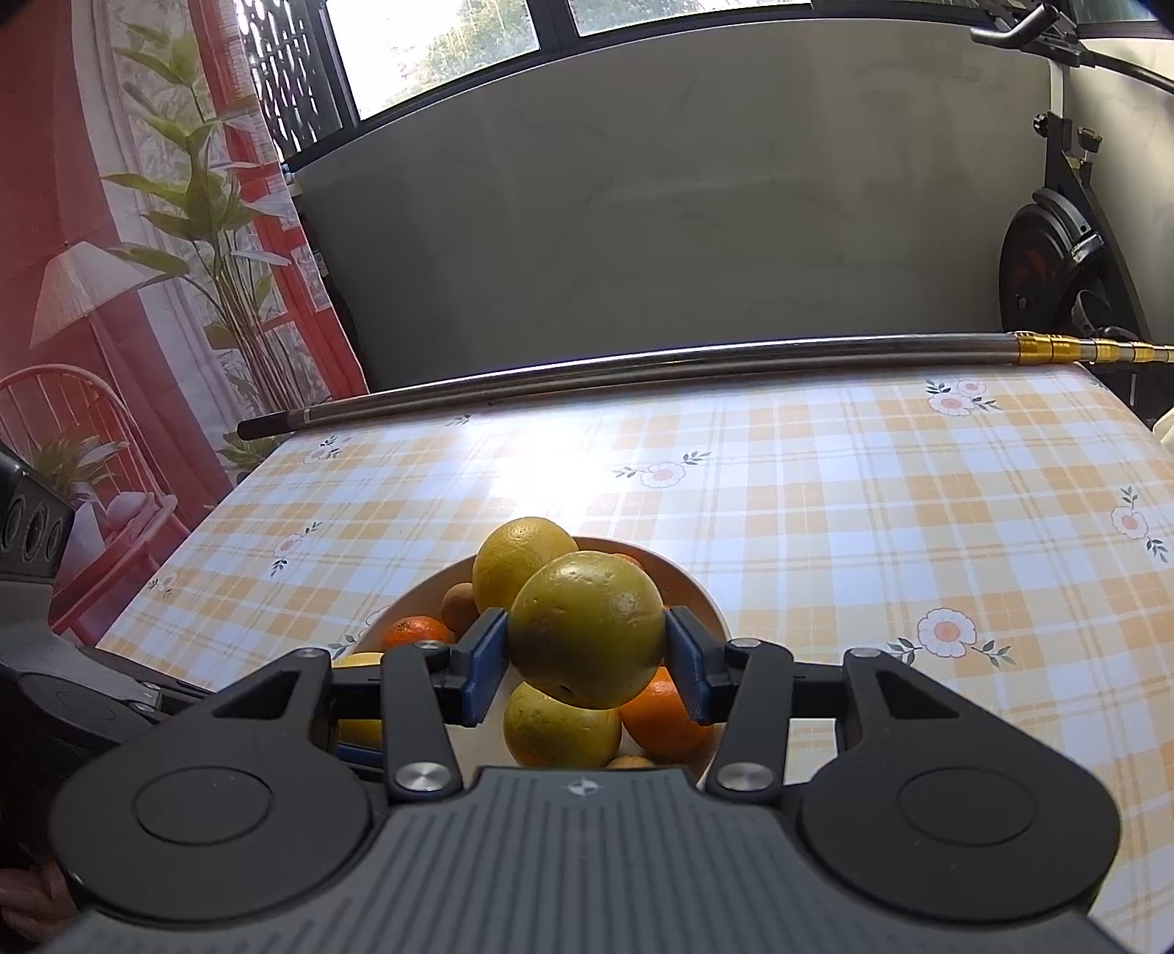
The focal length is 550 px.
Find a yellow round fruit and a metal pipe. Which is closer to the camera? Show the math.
Yellow round fruit: at (585, 630), depth: about 11.6 cm
Metal pipe: at (1017, 346), depth: about 36.5 cm
Comparison: 11.6 < 36.5
Closer to the camera: yellow round fruit
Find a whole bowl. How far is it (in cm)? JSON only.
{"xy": [478, 746], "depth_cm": 23.0}
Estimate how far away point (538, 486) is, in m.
0.406
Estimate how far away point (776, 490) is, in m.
0.332
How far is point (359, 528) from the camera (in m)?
0.421
